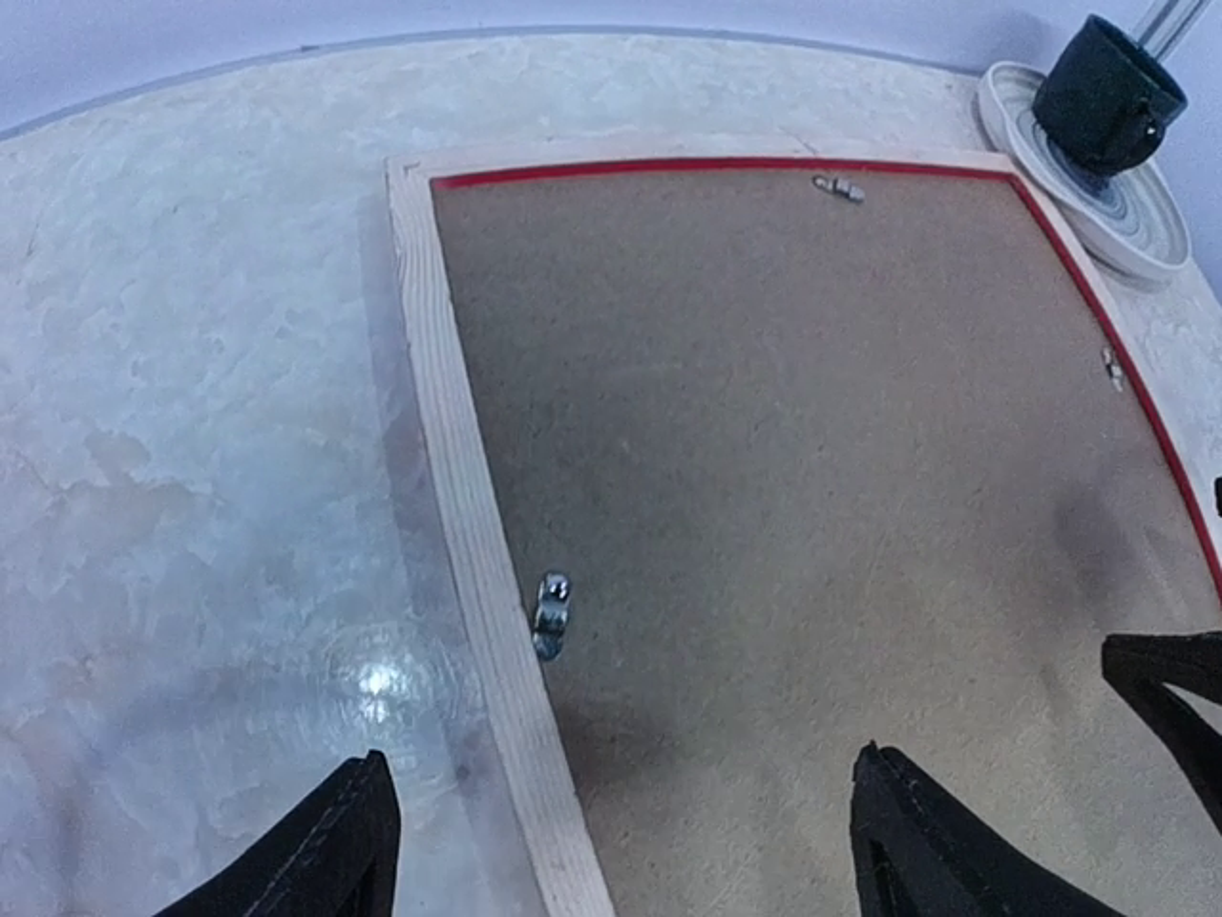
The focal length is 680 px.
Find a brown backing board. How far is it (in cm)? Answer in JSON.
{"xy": [816, 438], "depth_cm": 21.2}
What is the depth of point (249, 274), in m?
0.212
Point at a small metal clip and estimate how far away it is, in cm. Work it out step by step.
Position in the image: (548, 621)
Edge pixels: (541, 659), (560, 573)
Span in the image = √((560 - 541)² + (659 - 573)²) = 88 px
Actual span ≈ 2.4 cm
Distance from the camera = focal length · actual span / span in the image = 680 · 2.4 / 88 = 18.5 cm
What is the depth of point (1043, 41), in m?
0.393
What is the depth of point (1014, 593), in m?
0.204
